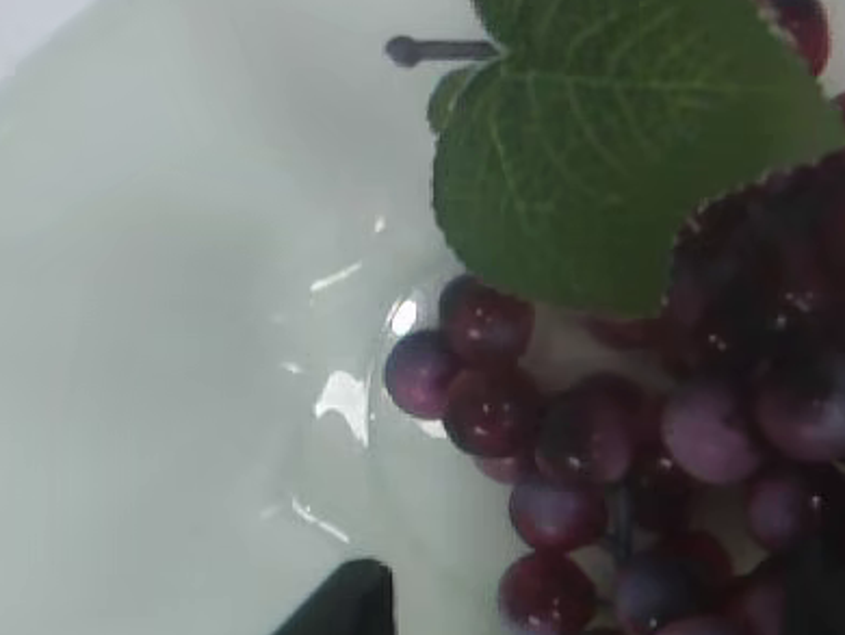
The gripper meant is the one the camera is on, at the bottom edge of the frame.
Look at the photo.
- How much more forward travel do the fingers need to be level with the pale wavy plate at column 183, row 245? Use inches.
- 3.6 inches
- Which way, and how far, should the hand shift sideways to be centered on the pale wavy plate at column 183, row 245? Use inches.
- Left: 3.0 inches
